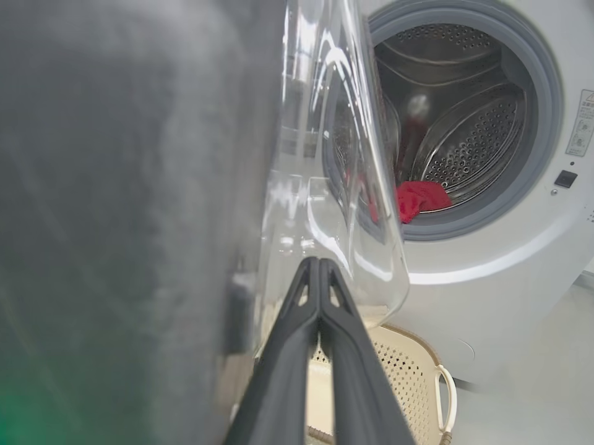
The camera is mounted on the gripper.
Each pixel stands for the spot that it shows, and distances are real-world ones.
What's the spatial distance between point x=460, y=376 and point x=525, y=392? 19.4 centimetres
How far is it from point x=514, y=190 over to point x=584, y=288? 104.1 centimetres
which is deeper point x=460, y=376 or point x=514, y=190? Point x=460, y=376
